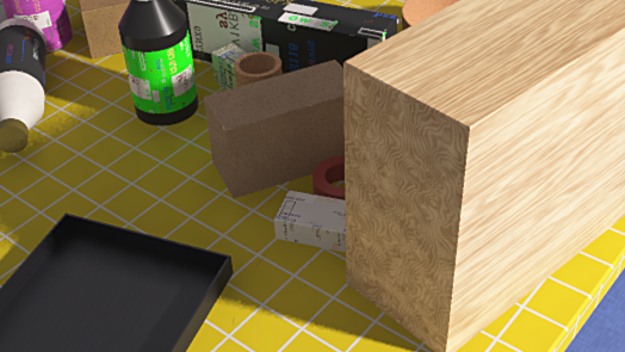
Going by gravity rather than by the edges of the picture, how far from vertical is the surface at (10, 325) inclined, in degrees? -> 90
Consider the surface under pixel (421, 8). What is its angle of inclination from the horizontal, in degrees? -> 83
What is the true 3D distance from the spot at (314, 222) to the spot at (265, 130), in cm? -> 8.8
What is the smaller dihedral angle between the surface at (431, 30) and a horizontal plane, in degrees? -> 0
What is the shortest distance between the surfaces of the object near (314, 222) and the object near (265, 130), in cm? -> 3.3
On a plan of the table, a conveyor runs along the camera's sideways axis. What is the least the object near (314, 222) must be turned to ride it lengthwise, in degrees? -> 17
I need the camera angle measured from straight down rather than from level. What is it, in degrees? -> 50
